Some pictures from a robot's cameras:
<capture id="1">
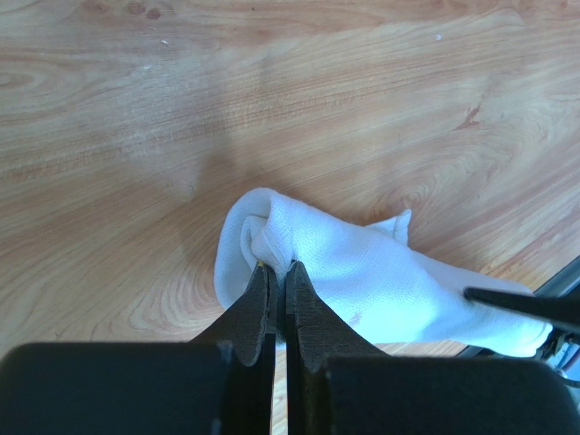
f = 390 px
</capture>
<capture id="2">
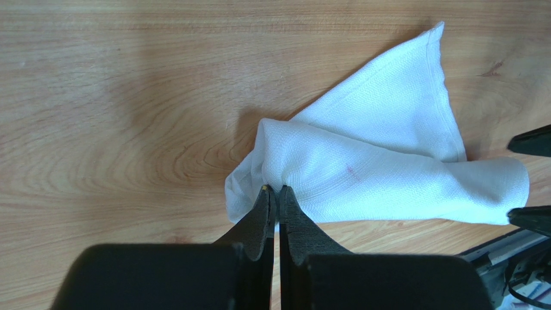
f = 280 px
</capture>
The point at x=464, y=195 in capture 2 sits 18.7 centimeters from the camera.
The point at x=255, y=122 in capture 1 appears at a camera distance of 15.2 centimeters.
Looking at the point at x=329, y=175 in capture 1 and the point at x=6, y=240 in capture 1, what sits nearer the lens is the point at x=6, y=240 in capture 1.
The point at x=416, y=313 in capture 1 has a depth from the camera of 18.1 centimeters.
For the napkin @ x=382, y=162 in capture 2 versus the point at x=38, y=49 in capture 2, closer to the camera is the point at x=38, y=49 in capture 2.
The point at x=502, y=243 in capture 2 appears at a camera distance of 36.1 centimeters.
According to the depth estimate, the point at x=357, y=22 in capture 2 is 15.4 centimeters from the camera.
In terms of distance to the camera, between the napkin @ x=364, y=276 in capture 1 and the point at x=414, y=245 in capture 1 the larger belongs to the point at x=414, y=245 in capture 1.
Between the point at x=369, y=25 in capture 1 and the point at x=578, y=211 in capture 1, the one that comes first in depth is the point at x=369, y=25 in capture 1.
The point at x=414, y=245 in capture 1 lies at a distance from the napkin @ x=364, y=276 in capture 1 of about 8.6 centimeters.
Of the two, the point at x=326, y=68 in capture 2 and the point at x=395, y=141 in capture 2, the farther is the point at x=395, y=141 in capture 2.
